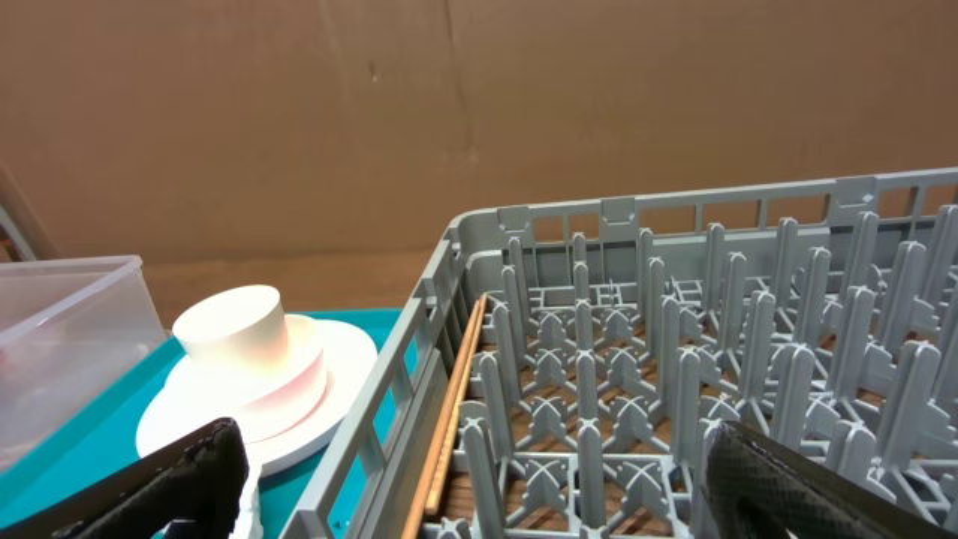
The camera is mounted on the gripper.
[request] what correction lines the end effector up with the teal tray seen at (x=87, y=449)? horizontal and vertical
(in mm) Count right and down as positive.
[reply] -312, +222
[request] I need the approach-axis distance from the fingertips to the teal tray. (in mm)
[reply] 216
